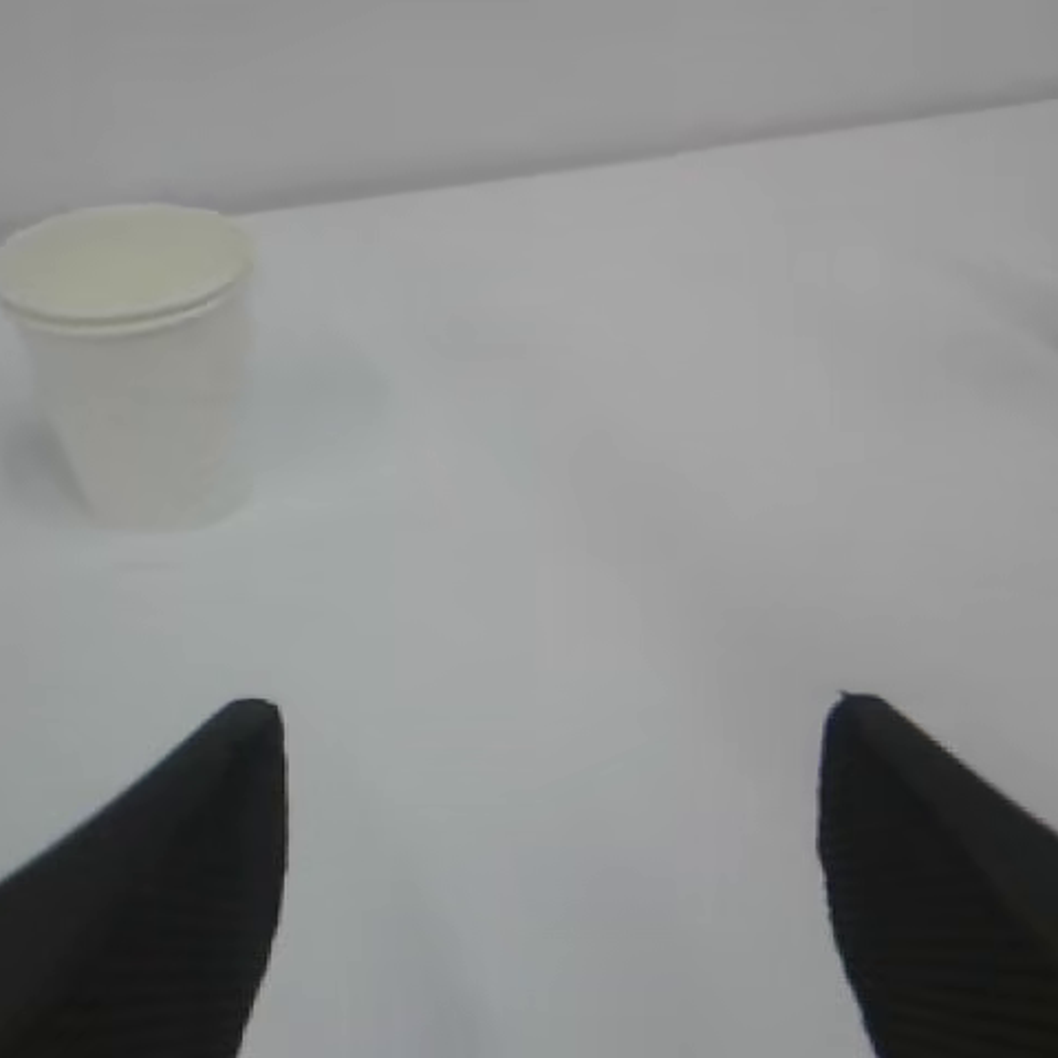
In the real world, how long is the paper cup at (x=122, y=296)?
10 cm

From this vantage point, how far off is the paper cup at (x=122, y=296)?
32 cm

